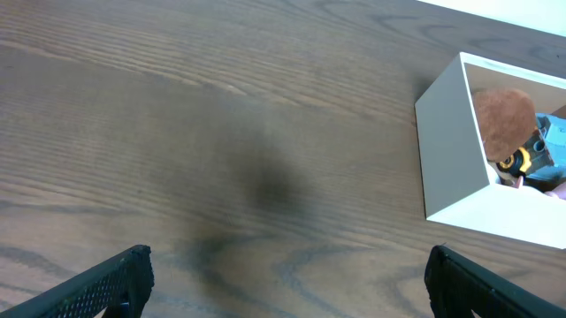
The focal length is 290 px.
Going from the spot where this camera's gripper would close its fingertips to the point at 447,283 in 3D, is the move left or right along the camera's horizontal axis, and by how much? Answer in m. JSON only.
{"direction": "right", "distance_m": 0.046}

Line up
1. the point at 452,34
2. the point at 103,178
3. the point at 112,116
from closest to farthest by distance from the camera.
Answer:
the point at 103,178 < the point at 112,116 < the point at 452,34

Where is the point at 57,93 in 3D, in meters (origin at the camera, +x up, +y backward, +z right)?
(0.079, -0.336, -0.270)

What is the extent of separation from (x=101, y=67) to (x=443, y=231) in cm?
47.2

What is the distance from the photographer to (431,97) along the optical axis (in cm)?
38.6

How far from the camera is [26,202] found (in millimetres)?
273

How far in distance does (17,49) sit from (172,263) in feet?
1.120

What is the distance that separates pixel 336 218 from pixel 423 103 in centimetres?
21.7

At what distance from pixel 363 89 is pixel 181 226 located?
0.314m

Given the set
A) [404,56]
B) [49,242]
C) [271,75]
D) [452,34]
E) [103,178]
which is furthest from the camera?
[452,34]

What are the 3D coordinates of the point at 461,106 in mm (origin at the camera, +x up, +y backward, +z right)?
(60, -319, 197)

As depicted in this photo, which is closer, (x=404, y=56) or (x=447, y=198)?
(x=447, y=198)

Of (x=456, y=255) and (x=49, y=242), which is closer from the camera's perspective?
(x=456, y=255)

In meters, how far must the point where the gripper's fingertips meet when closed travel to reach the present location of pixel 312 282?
0.212

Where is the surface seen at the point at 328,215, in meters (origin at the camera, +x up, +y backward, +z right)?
(-0.063, -0.323, 0.049)

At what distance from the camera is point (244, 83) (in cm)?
39.4

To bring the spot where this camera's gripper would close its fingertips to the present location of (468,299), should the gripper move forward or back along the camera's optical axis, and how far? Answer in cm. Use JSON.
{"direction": "back", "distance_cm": 2.5}

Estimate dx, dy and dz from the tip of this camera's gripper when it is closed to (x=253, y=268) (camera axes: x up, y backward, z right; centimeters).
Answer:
(-7.3, -18.7, -3.0)

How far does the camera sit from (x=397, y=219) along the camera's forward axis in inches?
13.26

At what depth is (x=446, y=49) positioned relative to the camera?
52.1cm

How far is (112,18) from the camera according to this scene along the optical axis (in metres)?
0.411

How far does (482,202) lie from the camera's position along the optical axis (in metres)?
0.284

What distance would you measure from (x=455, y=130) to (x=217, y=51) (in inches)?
12.95

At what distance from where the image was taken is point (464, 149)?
0.297 m

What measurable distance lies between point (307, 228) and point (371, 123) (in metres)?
0.182

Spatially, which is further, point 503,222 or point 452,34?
point 452,34

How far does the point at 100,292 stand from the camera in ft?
0.240
